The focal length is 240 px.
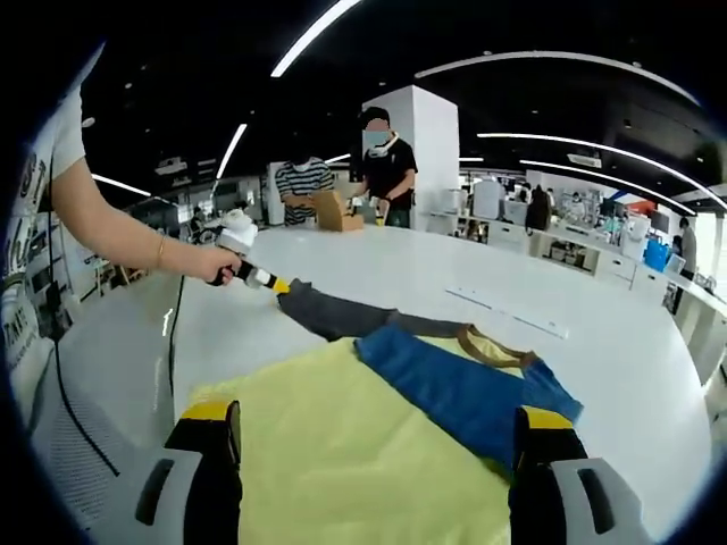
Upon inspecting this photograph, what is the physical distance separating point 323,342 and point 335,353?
4.0 centimetres

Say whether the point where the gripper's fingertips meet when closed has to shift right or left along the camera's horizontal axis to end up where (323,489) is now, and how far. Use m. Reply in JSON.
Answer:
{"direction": "left", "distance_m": 0.054}

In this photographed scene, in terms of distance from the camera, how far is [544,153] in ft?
13.35

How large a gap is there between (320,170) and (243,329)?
1365 mm

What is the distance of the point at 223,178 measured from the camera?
14.746 ft

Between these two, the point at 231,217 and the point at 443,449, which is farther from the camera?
the point at 231,217

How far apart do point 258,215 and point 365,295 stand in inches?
229.31

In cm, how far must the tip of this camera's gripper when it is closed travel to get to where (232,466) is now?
9.3

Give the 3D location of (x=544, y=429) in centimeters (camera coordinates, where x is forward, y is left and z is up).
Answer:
(7.1, -7.3, -5.7)

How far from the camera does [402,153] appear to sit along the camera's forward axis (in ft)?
4.69

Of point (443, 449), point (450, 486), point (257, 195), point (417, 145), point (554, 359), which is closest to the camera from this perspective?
point (450, 486)

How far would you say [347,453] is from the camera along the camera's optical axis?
19.0cm

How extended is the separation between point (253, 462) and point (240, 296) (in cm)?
44.9

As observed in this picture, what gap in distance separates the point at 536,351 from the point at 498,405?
155 mm

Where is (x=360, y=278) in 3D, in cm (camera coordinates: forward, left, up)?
(62.0, 3.2, 4.2)

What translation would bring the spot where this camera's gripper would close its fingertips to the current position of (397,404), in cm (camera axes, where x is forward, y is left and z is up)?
(12.1, -1.5, -6.7)

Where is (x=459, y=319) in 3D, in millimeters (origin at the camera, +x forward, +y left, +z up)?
(423, -159, -45)

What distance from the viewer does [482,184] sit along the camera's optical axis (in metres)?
2.07

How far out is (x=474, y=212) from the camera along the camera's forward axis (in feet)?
7.35

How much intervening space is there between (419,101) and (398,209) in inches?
75.28

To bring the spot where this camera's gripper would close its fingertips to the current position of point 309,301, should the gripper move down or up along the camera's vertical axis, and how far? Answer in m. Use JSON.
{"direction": "up", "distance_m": 0.042}

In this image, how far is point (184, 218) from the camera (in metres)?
4.28

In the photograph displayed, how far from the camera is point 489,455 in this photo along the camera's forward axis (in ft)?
0.57

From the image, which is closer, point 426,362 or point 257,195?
point 426,362

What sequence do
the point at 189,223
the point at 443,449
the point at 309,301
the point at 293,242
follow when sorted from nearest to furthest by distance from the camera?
the point at 443,449
the point at 309,301
the point at 293,242
the point at 189,223

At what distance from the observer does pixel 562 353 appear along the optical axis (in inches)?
11.92

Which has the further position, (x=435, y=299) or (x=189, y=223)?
(x=189, y=223)
